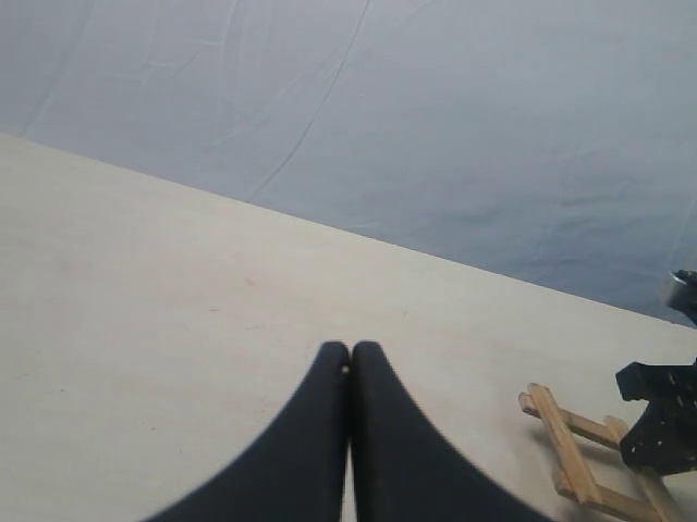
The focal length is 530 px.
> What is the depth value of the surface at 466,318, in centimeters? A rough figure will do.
61 cm or so.
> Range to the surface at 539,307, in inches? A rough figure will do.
About 27 in.
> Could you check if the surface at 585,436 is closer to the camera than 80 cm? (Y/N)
Y
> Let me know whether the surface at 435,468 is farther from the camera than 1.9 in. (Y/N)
Y
